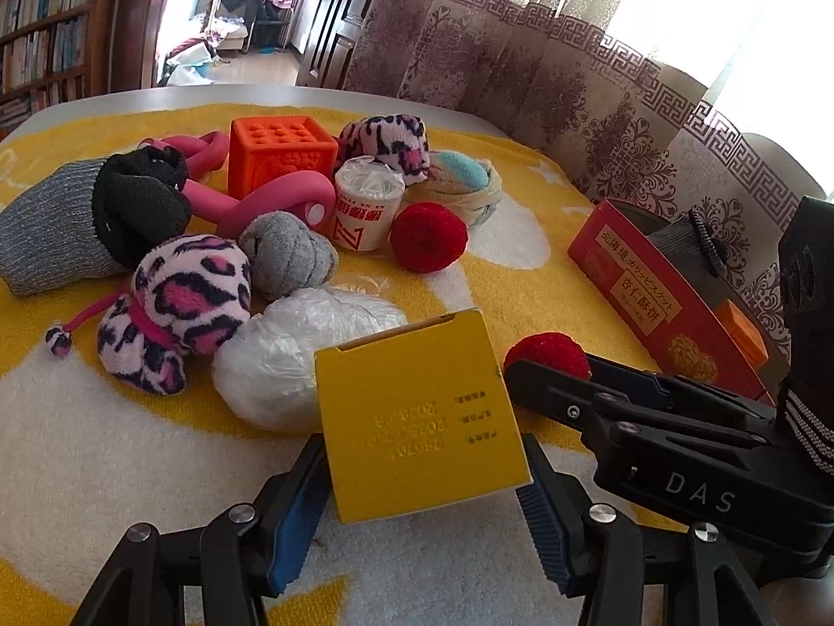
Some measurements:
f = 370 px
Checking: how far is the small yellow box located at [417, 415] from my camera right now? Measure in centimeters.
Around 8.8 cm.
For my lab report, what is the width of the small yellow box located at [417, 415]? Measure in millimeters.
Around 46 mm.
